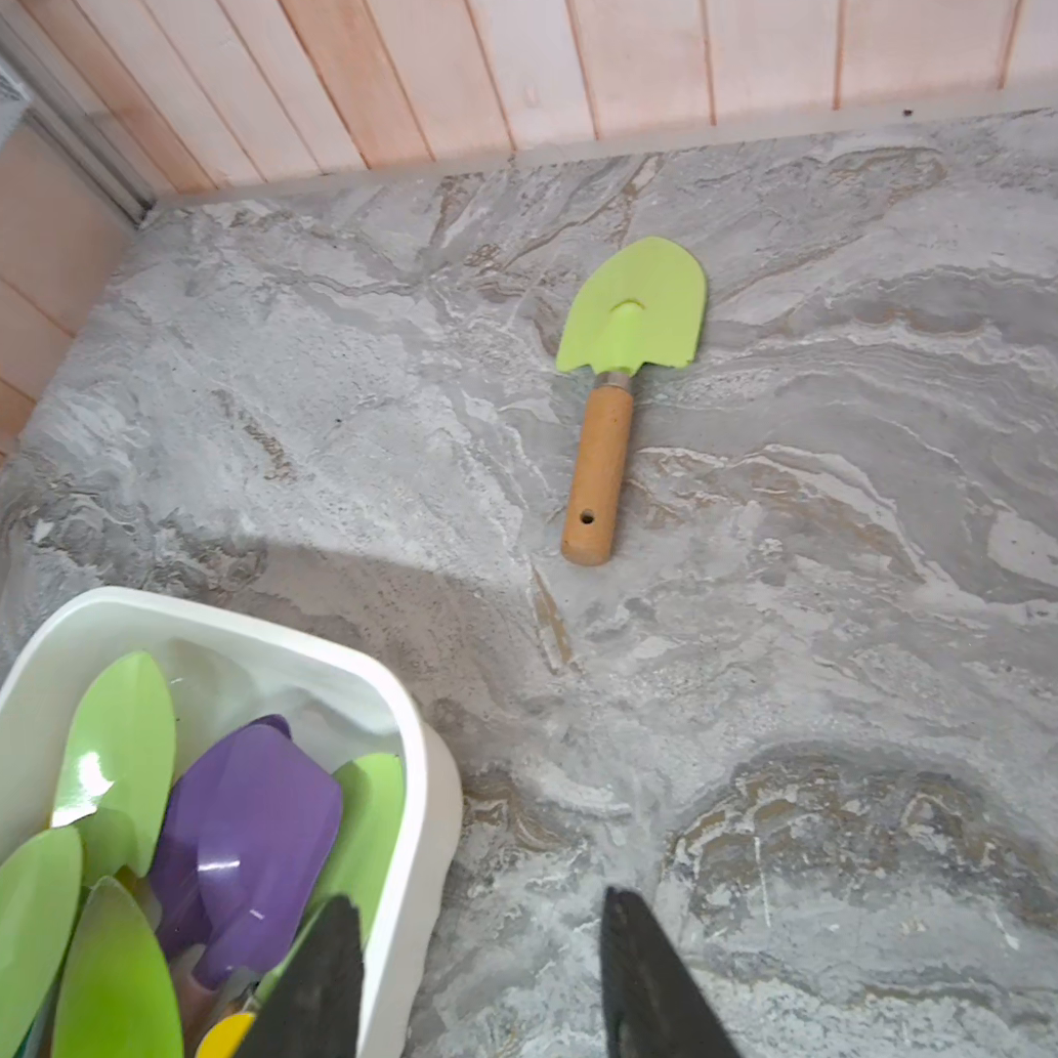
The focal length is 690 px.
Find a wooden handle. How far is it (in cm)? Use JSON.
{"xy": [605, 419], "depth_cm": 32.0}
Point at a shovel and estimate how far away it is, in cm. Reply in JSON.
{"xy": [640, 300], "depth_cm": 35.4}
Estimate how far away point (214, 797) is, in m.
0.313
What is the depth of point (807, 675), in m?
0.266
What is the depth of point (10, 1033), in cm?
28.3
